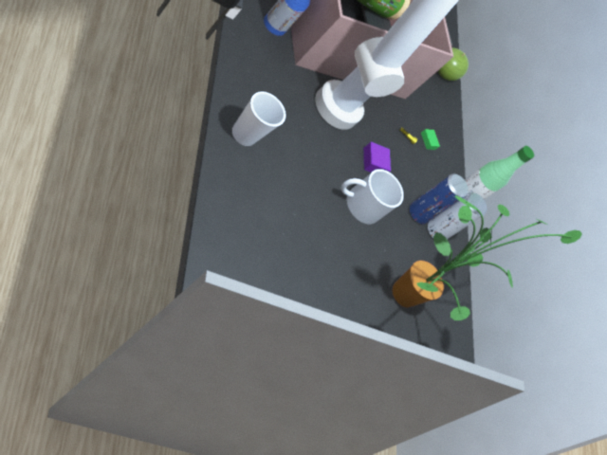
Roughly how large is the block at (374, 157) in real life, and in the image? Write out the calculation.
Real size: about 5.4 cm
Opposite edges: (364, 157), (389, 157)
Size in the image = 389 - 364 = 25 px
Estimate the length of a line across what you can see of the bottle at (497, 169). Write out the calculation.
Real size: about 5.5 cm
Opposite edges: (492, 161), (507, 183)
Size in the image = sqrt((507 - 492)^2 + (183 - 161)^2) = 27 px
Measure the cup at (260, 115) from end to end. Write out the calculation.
Real size: about 11.0 cm
Opposite edges: (236, 140), (277, 99)
Size in the image = sqrt((277 - 236)^2 + (140 - 99)^2) = 58 px
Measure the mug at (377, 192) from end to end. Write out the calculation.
Real size: about 11.3 cm
Opposite edges: (349, 207), (398, 182)
Size in the image = sqrt((398 - 349)^2 + (207 - 182)^2) = 55 px
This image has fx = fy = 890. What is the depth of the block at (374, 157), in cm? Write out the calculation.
Distance from the camera = focal length * real size / size in the image = 890 * 5.4 / 25 = 192.2 cm
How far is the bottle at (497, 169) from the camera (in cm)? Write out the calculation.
Distance from the camera = focal length * real size / size in the image = 890 * 5.5 / 27 = 181.3 cm
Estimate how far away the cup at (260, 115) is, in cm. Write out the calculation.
Distance from the camera = focal length * real size / size in the image = 890 * 11.0 / 58 = 168.8 cm
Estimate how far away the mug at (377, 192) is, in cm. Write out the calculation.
Distance from the camera = focal length * real size / size in the image = 890 * 11.3 / 55 = 182.9 cm
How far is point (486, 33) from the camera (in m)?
2.729
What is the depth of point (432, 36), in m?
1.987
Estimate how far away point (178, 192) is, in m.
2.388
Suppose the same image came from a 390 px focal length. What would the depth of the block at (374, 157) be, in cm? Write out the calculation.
Distance from the camera = focal length * real size / size in the image = 390 * 5.4 / 25 = 84.2 cm
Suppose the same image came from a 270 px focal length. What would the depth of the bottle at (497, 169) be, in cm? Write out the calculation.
Distance from the camera = focal length * real size / size in the image = 270 * 5.5 / 27 = 55.0 cm
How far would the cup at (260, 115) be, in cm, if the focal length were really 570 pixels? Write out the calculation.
Distance from the camera = focal length * real size / size in the image = 570 * 11.0 / 58 = 108.1 cm
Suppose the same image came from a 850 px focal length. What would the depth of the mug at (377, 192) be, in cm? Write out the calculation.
Distance from the camera = focal length * real size / size in the image = 850 * 11.3 / 55 = 174.6 cm
